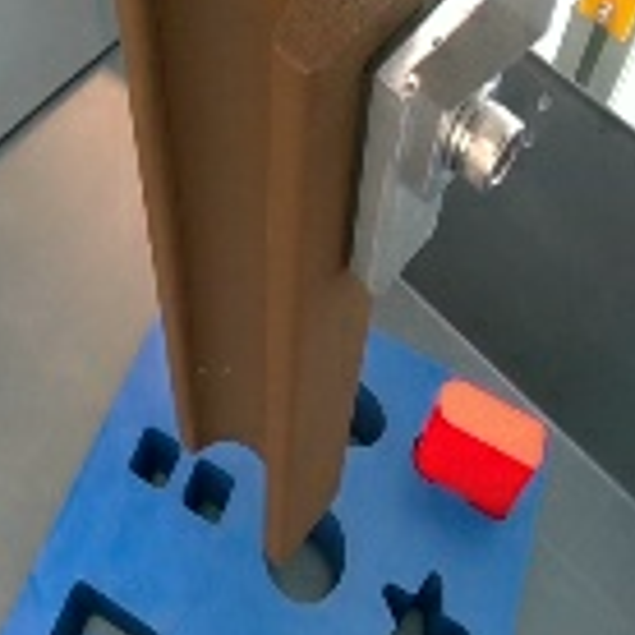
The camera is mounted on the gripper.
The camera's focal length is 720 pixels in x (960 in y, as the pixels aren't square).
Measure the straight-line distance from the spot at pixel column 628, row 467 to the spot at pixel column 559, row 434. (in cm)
Roughly 4 centimeters.

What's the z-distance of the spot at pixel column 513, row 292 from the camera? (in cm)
I'd estimate 46 centimeters.

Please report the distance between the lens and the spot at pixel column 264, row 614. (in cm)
That's 36 centimeters.

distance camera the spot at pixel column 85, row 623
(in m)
Around 0.39 meters.

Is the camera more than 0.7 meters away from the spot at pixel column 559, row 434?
No.

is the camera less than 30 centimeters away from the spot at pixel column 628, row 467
No.

